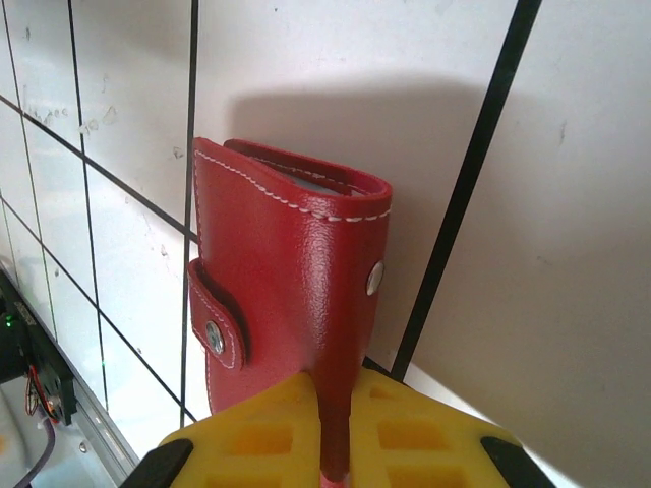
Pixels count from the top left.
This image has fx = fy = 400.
Of the two, the point at (31, 263) and the point at (323, 185), which one is farther back? the point at (31, 263)
Of the two, the point at (467, 350) and the point at (626, 78), which one is farther back? the point at (467, 350)
Of the two, the point at (268, 304) and the point at (108, 277), which one is farther back? the point at (108, 277)
